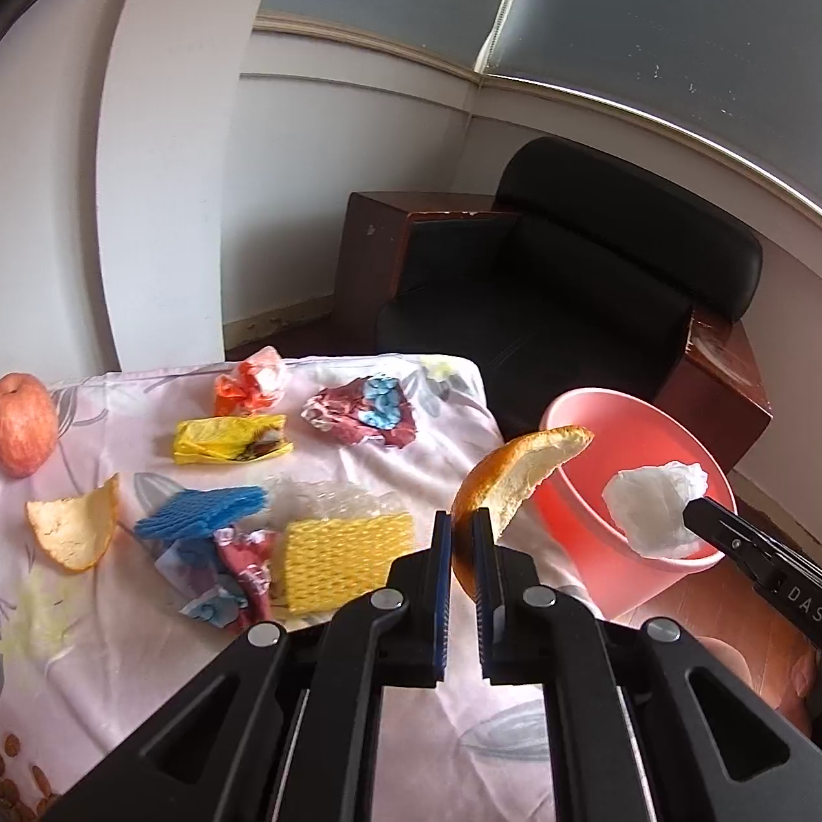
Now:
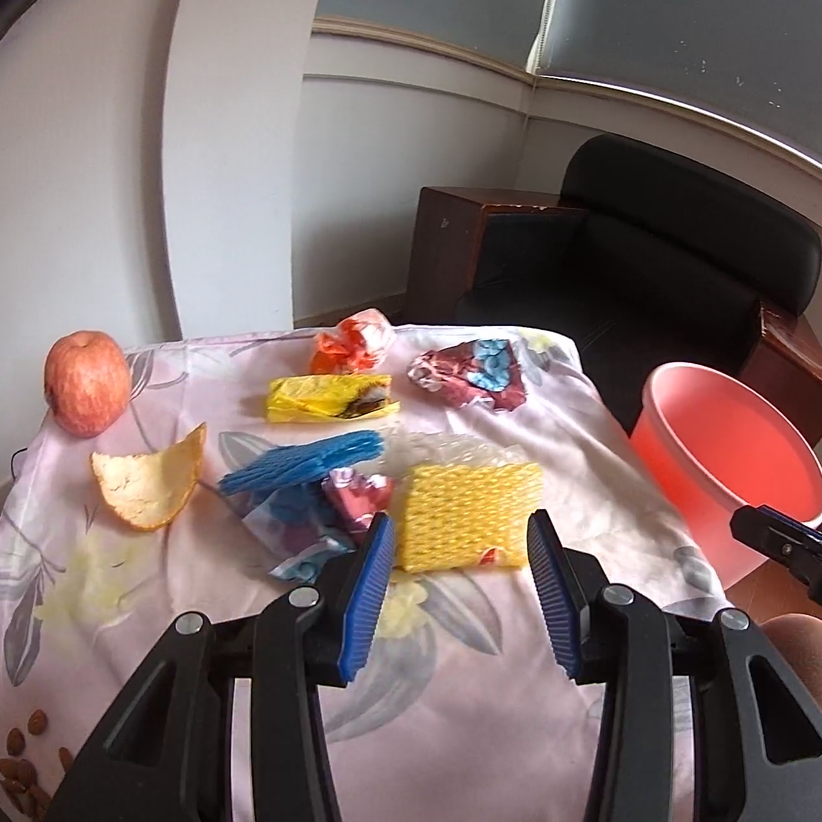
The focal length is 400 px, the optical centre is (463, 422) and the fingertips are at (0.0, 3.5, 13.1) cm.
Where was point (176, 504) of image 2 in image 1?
[100, 547]
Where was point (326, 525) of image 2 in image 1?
[219, 572]
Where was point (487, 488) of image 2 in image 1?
[358, 540]
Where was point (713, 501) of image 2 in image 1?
[597, 541]
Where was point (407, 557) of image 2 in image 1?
[290, 601]
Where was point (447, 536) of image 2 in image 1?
[324, 582]
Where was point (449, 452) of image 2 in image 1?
[326, 503]
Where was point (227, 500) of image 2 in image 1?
[143, 543]
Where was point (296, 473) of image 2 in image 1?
[191, 529]
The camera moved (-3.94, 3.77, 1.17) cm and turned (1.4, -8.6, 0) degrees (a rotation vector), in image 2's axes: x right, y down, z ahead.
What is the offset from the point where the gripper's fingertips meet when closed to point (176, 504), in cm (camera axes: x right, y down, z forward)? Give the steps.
Same point in image 1: (100, 547)
Lens distortion: too large to triangulate
Estimated depth ≈ 18.8 cm
Right of the camera ≈ -17.0 cm
Down from the camera ≈ 4.9 cm
Offset = (right, down, depth) − fingertips = (-17.0, 4.9, 18.8) − (0.0, 3.5, 13.1) = (-17.0, 1.4, 5.7) cm
Is that point where the fingertips would close? no
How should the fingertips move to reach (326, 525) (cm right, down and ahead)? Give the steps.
Same point in image 1: (219, 572)
Lens distortion: too large to triangulate
Estimated depth ≈ 18.9 cm
Right of the camera ≈ -6.9 cm
Down from the camera ≈ 5.2 cm
Offset = (right, down, depth) − fingertips = (-6.9, 5.2, 18.9) − (0.0, 3.5, 13.1) = (-6.9, 1.7, 5.8) cm
Is that point where the fingertips would close? no
